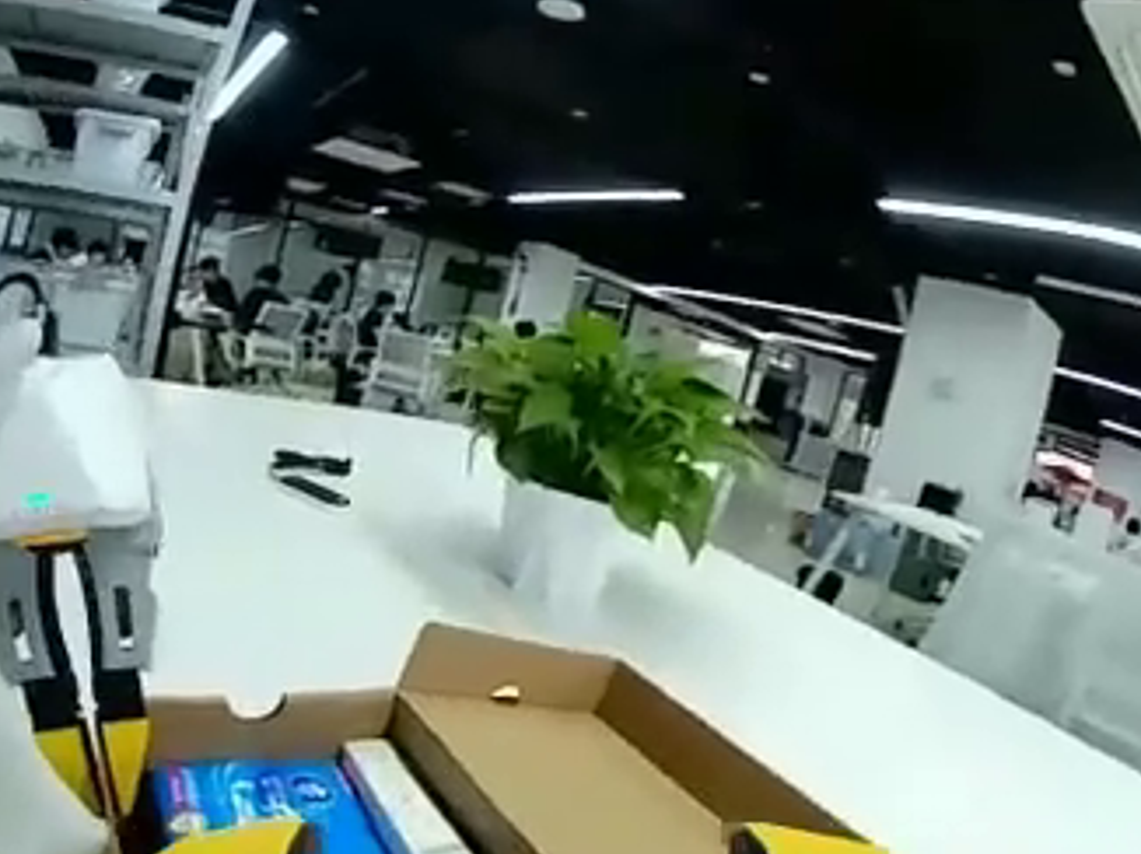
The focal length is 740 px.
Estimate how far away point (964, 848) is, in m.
0.47
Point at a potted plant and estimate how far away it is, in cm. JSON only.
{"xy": [607, 432], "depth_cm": 77.8}
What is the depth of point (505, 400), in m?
0.82
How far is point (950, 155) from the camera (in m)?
2.80
